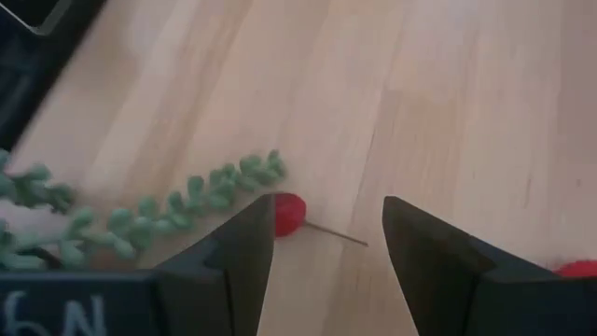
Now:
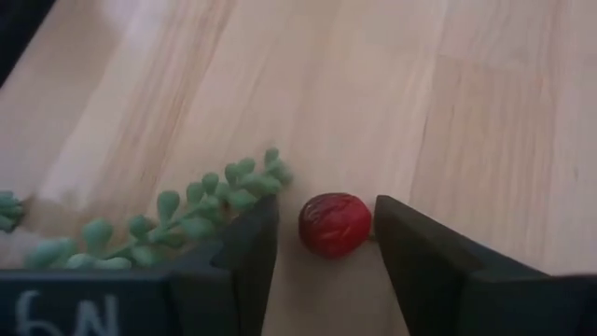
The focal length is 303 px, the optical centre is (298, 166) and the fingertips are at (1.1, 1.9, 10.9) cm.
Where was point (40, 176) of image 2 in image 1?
[83, 170]
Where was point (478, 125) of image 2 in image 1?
[410, 141]
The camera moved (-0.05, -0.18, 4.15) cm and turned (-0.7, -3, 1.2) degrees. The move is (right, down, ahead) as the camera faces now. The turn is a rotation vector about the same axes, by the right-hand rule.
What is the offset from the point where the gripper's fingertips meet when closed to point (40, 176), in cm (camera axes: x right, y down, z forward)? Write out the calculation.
In image 1: (83, 170)
Lens distortion: small
Corrected for the turn = (83, 170) rotated by (0.7, 3, -1.2) degrees = (106, 170)
Shift in x = 106 - 40 = 66 px
Pixels from centre = 106 - 298 = -192 px
Depth = (focal length · move right - pixels from centre · move ahead) / shift = (303 · (-0.05) - (-192) · 4.15) / 66 = (-15.15 - (-796.8)) / 66 = 781.65 / 66 = 11.8 cm
Right of the camera ≈ -10.2 cm
Down from the camera ≈ 0.4 cm
Offset = (right, down, depth) - fingertips = (-10.2, 0.4, 11.8) - (1.1, 1.9, 10.9) = (-11.3, -1.5, 0.9) cm
If I closed now, would that point be between the fingertips? no
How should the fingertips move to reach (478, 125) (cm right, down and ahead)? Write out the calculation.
In image 1: (410, 141)
Lens distortion: small
Corrected for the turn = (410, 141) rotated by (0.7, 3, -1.2) degrees = (428, 134)
Shift in x = 428 - 478 = -50 px
Pixels from centre = 428 - 298 = 130 px
Depth = (focal length · move right - pixels from centre · move ahead) / shift = (303 · (-0.05) - 130 · 4.15) / (-50) = (-15.15 - 539.5) / (-50) = -554.65 / (-50) = 11.1 cm
Right of the camera = (x - centre x) · depth / focal length = (478 - 298) · 11.1 / 303 = 6.6 cm
Down from the camera = (y - centre y) · depth / focal length = (125 - 166) · 11.1 / 303 = -1.5 cm
Offset = (right, down, depth) - fingertips = (6.6, -1.5, 11.1) - (1.1, 1.9, 10.9) = (5.5, -3.4, 0.2) cm
If I closed now, would that point be between the fingertips? no
